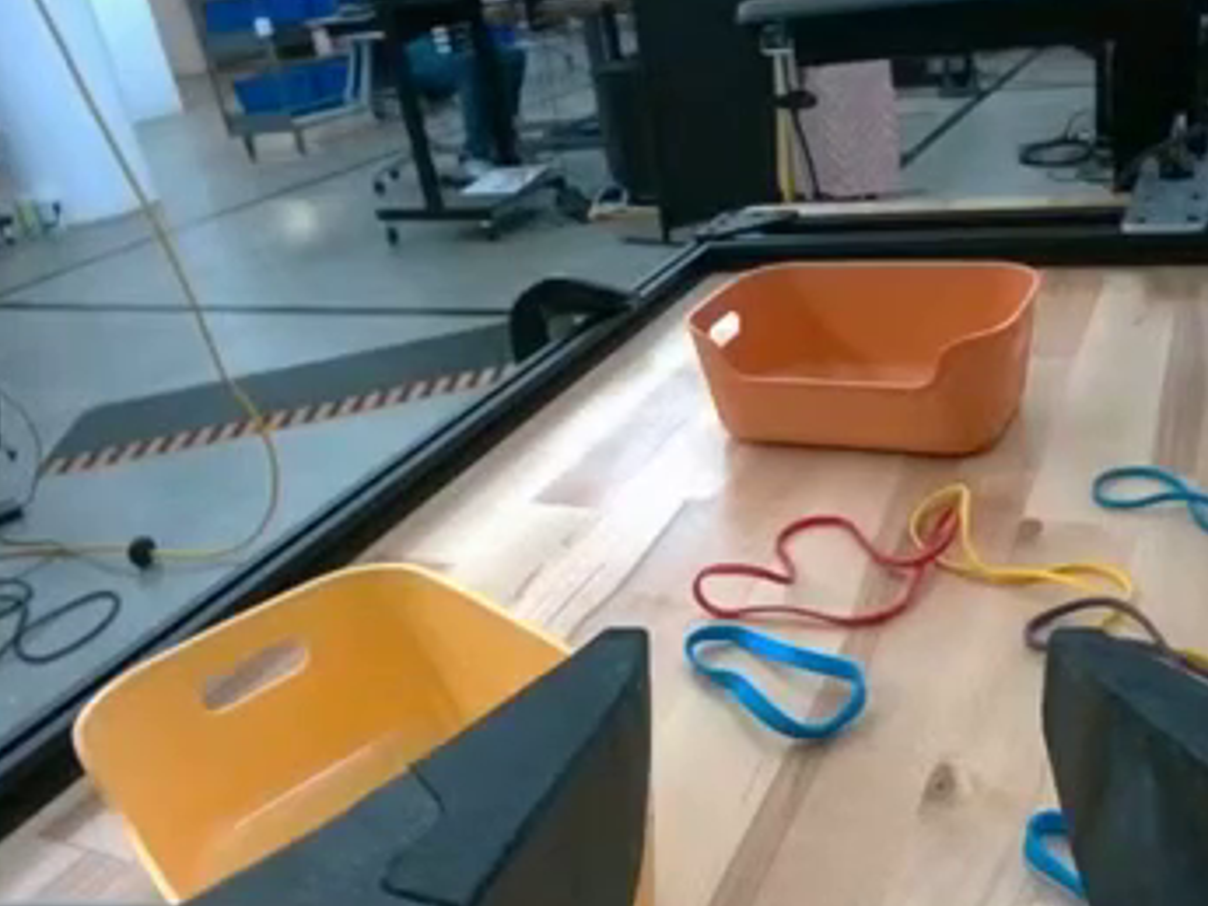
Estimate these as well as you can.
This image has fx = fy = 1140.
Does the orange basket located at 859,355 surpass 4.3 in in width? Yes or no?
yes

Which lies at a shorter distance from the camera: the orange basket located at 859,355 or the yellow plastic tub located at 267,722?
the yellow plastic tub

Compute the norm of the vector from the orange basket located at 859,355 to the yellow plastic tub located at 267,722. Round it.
about 14 in

